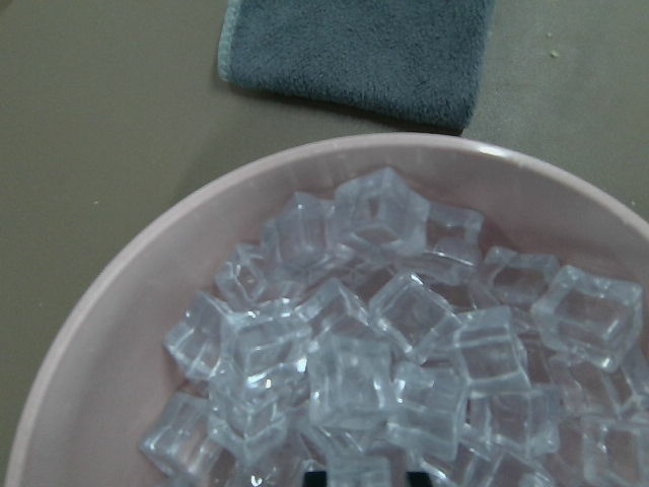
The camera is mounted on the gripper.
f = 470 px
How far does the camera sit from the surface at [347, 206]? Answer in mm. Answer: 147 millimetres.
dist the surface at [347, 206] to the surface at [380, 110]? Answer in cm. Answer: approx 9.2 centimetres
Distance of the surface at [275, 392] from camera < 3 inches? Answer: no
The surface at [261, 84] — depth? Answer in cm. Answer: I'd say 22.1 centimetres.
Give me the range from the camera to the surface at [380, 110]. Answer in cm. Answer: Somewhere near 22.0 centimetres.
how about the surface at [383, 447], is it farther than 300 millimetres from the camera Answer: no
